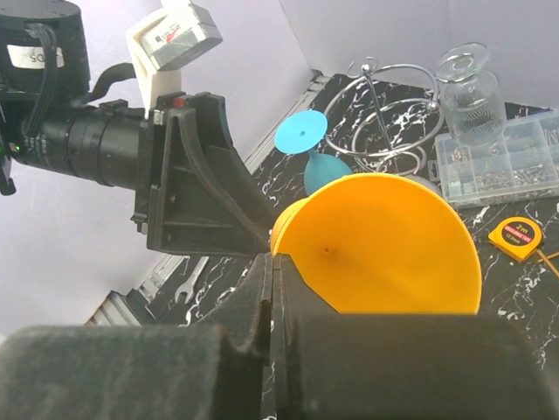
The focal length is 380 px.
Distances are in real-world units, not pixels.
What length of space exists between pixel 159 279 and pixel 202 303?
15.5cm

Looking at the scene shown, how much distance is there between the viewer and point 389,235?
0.644 feet

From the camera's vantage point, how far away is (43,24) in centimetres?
22.2

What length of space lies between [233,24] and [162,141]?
0.66 meters

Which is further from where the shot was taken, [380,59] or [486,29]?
[380,59]

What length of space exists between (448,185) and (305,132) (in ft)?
0.89

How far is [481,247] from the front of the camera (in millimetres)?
562

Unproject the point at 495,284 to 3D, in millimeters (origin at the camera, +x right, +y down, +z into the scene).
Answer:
(303, 105, 527)

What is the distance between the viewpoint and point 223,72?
0.84m

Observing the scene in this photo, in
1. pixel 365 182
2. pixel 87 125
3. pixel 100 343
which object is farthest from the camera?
pixel 87 125

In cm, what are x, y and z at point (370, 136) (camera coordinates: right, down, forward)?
(18.7, -15.1, 77.8)

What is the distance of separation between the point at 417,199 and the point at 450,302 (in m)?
0.05

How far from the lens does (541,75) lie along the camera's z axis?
0.60 meters

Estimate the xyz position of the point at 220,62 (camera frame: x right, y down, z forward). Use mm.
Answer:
(-128, -320, 824)

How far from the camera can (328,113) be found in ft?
2.85

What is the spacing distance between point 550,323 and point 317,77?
0.77 meters

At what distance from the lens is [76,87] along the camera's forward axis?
0.26 metres

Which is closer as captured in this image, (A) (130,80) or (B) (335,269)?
(B) (335,269)

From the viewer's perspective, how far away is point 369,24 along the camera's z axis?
75.0 cm

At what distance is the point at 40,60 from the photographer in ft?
0.77

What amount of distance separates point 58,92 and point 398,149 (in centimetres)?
60.7

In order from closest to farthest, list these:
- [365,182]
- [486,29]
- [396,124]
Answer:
[365,182] → [486,29] → [396,124]

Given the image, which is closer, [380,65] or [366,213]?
[366,213]
